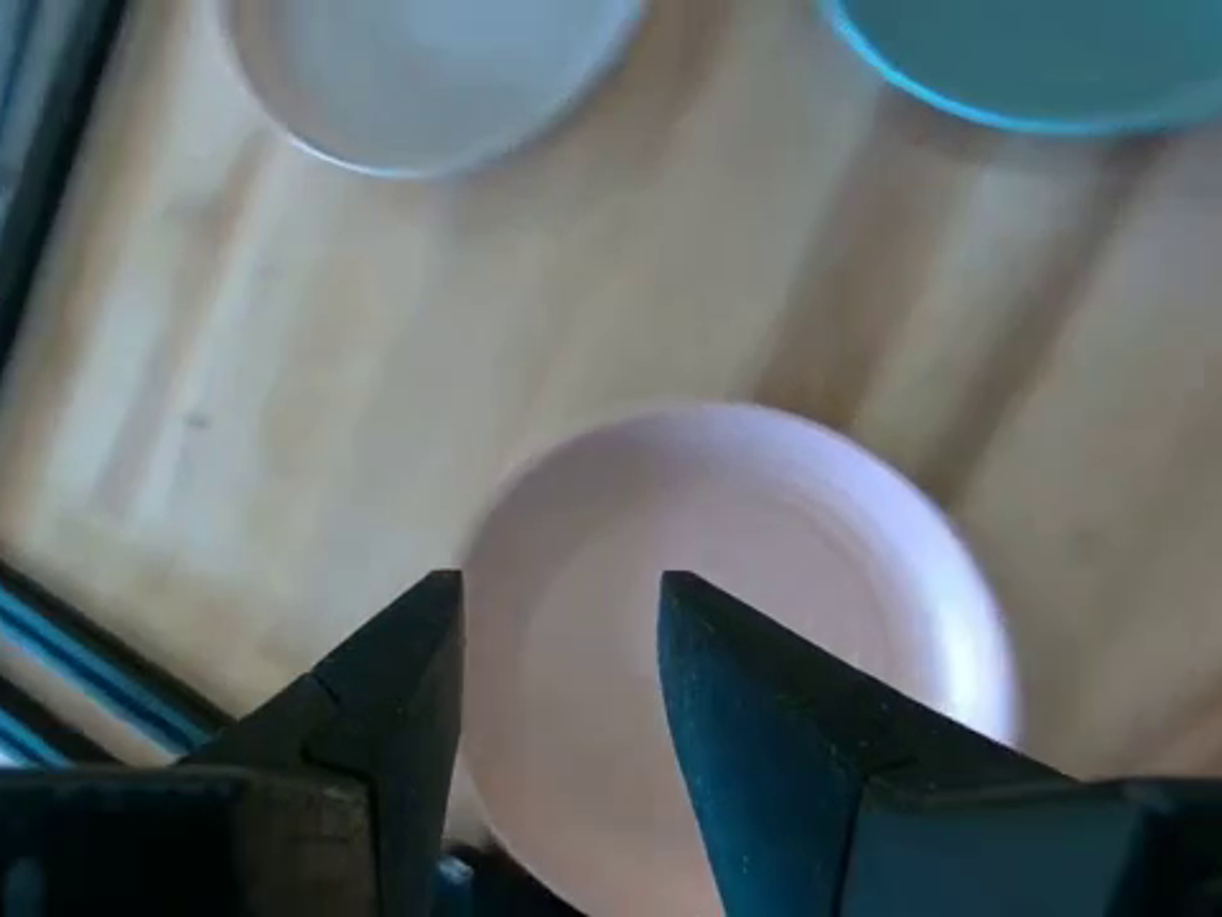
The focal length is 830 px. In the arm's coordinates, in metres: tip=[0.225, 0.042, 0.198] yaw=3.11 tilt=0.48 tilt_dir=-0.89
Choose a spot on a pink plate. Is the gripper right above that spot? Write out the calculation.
Pink plate: at (726, 492)
Where the gripper would land: (707, 518)
Error right in the picture ~ 0.007 m
Error up in the picture ~ 0.009 m
Picture right, in the arm's axes = (cos(yaw), sin(yaw)) = (cos(3.11), sin(3.11)) = (-1.000, 0.032)
Picture up, in the arm's axes = (-sin(yaw), cos(yaw)) = (-0.032, -1.000)
Move = error right * picture right + error up * picture up = 0.007 * (-1.000, 0.032) + 0.009 * (-0.032, -1.000) = (-0.007, -0.009) m
New position = tip + move = (0.225, 0.042) + (-0.007, -0.009) = (0.218, 0.033) m
Length of the move = sqrt((-0.007)**2 + (-0.009)**2) = 0.011 m
Lined up (within 0.02 m)? 0.011 < 0.02, so yes
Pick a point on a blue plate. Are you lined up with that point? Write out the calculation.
Blue plate: at (1078, 67)
Where the gripper would land: (707, 518)
Error right in the picture ~ 0.117 m
Error up in the picture ~ 0.146 m
Picture right, in the arm's axes = (cos(yaw), sin(yaw)) = (cos(3.11), sin(3.11)) = (-1.000, 0.032)
Picture up, in the arm's axes = (-sin(yaw), cos(yaw)) = (-0.032, -1.000)
Move = error right * picture right + error up * picture up = 0.117 * (-1.000, 0.032) + 0.146 * (-0.032, -1.000) = (-0.122, -0.142) m
New position = tip + move = (0.225, 0.042) + (-0.122, -0.142) = (0.103, -0.100) m
Length of the move = sqrt((-0.122)**2 + (-0.142)**2) = 0.187 m
Lined up (within 0.02 m)? 0.187 >= 0.02, so no
